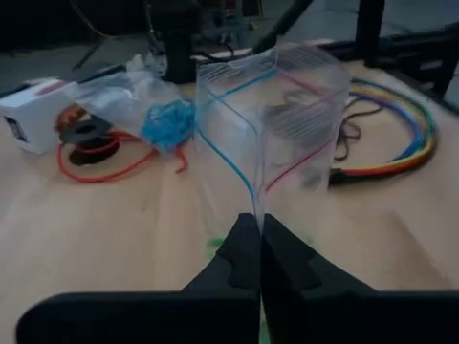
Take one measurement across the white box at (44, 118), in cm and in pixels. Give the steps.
Physical span ≈ 8.9 cm
Edge pixels: (32, 86), (55, 146)
Apparent span = √((55 - 32)² + (146 - 86)²) = 64 px
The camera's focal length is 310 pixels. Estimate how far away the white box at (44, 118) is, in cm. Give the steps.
Depth = focal length · physical span / apparent span = 310 · 8.9 / 64 = 43.1 cm
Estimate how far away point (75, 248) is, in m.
0.276
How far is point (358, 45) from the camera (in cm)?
59.5
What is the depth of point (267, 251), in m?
0.083
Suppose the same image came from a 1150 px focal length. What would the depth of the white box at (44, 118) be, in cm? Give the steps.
Depth = focal length · physical span / apparent span = 1150 · 8.9 / 64 = 159.9 cm
